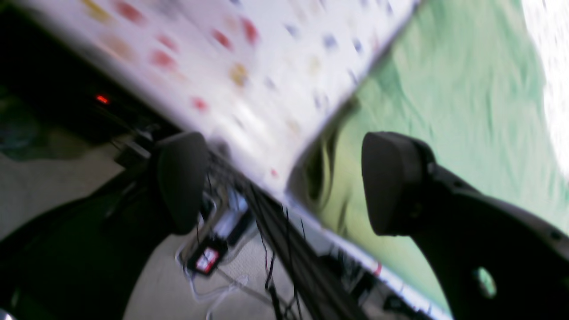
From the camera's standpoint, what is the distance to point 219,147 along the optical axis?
0.154 metres

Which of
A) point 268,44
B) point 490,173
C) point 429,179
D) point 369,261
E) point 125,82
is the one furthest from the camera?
point 490,173

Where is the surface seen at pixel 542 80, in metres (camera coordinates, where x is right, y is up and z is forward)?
(0.314, 0.102, 0.292)

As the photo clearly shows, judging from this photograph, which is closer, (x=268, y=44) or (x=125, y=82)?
(x=125, y=82)

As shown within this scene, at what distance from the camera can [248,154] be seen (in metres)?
0.165

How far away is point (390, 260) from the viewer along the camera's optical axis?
24.5 centimetres

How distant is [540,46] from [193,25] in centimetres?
37.4

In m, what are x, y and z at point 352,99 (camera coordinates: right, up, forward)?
(0.051, 0.050, 0.194)

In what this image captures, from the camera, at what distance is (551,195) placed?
15.26 inches

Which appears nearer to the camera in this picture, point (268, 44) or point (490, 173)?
point (268, 44)

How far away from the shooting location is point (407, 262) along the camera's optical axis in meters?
0.257

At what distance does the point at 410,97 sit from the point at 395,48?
0.149 ft

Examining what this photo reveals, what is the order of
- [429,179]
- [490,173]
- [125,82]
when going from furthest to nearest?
[490,173], [125,82], [429,179]

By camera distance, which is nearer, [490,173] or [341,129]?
[341,129]

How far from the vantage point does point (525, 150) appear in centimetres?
32.0

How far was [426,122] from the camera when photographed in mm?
233

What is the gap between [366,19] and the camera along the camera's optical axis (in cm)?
18.0

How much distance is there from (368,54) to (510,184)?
299 millimetres

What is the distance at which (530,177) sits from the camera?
34.4cm

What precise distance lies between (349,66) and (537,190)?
0.396 m

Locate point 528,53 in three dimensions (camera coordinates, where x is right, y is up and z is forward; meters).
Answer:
(0.269, 0.123, 0.266)

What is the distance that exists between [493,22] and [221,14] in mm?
261

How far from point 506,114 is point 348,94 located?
227 millimetres
